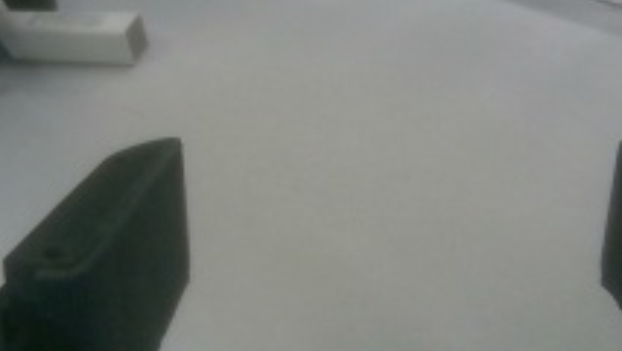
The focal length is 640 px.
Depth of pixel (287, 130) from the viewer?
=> roughly 25.8 cm
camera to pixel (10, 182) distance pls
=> roughly 25.7 cm
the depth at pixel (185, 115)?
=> roughly 27.4 cm
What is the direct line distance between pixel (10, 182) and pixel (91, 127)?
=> roughly 4.0 cm
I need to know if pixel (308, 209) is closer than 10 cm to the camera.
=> no
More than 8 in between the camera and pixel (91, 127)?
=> yes
